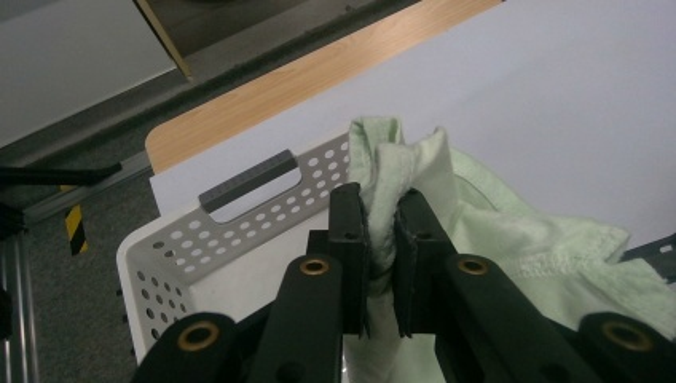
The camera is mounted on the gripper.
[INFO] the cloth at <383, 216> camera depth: 9.2 centimetres.
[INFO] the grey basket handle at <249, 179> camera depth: 26.0 centimetres.
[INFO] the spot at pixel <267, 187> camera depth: 35.2 centimetres.
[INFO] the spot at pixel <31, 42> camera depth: 103.0 centimetres.
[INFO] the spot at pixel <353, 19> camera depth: 149.7 centimetres.
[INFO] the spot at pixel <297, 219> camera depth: 32.1 centimetres.
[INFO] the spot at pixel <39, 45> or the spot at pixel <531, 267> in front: The spot at pixel <531, 267>.
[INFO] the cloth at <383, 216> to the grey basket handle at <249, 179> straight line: 18.6 centimetres.
